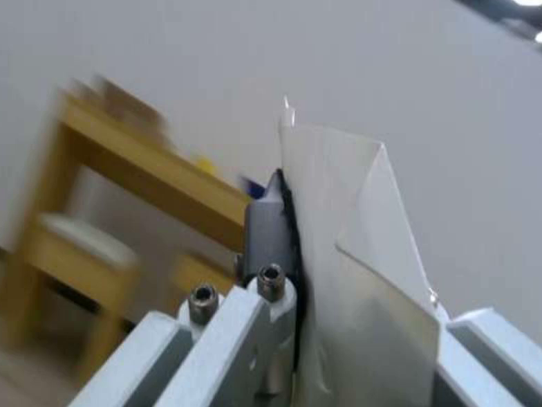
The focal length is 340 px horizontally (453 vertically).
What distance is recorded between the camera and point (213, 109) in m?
1.969

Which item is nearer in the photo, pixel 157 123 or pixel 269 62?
pixel 157 123

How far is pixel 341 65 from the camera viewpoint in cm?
200.4

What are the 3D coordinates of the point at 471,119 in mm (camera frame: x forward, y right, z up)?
(2009, 1165, 369)

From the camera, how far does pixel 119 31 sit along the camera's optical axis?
76.62 inches

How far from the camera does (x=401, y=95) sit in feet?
6.577

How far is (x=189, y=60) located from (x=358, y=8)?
103.1 centimetres

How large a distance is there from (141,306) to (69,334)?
0.387 metres

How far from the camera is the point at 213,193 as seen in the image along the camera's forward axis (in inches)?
60.96

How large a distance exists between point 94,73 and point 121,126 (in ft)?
2.304

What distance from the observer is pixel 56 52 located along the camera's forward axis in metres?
1.921

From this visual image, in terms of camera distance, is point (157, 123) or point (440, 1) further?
point (440, 1)

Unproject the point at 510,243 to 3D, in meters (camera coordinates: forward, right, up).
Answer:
(2.001, 1.376, -0.174)

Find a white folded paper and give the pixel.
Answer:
(354, 257)

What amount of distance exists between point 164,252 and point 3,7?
1.458 meters

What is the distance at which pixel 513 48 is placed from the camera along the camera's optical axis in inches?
79.85

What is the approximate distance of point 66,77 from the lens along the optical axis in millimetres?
1919

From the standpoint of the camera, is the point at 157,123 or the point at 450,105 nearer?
the point at 157,123
